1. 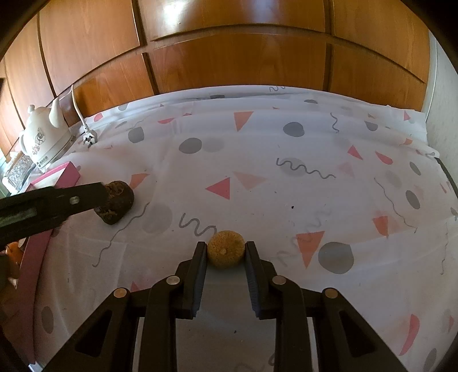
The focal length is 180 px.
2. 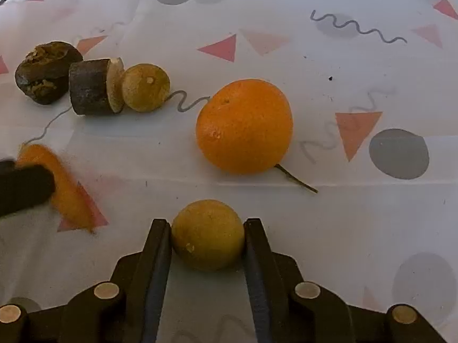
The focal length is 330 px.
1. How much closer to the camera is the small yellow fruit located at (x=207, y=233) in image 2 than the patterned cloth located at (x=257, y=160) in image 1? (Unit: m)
0.083
